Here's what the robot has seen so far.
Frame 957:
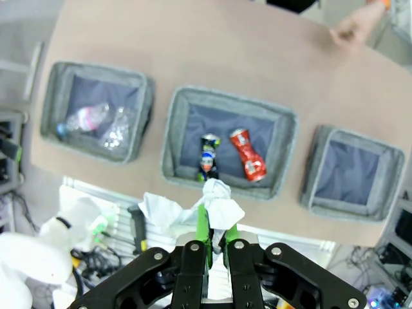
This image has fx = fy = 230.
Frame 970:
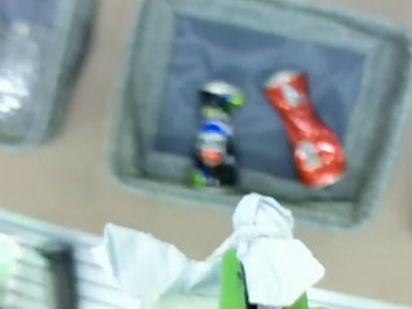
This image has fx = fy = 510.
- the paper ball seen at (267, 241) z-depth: 13.6 centimetres
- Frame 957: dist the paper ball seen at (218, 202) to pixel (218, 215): 0.8 centimetres
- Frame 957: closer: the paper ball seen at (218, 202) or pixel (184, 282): pixel (184, 282)
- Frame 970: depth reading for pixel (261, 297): 12.6 centimetres
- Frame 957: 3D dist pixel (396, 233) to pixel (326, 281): 200.5 centimetres
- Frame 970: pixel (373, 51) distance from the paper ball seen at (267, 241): 46.2 centimetres
